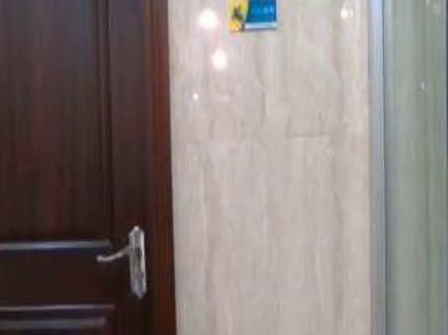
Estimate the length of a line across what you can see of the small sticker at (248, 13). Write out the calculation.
True span ≈ 13.2 cm
Edge pixels: (228, 15), (278, 12)
Span in pixels = √((278 − 228)² + (15 − 12)²) = 50 px
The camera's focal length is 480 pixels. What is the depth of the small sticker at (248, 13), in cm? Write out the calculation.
Depth = focal length × true span ÷ span in pixels = 480 × 13.2 ÷ 50 = 126.7 cm
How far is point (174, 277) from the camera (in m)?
1.286
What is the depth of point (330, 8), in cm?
125.9
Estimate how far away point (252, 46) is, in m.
1.272
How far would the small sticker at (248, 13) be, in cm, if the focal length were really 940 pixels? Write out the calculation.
Depth = focal length × true span ÷ span in pixels = 940 × 13.2 ÷ 50 = 248.2 cm
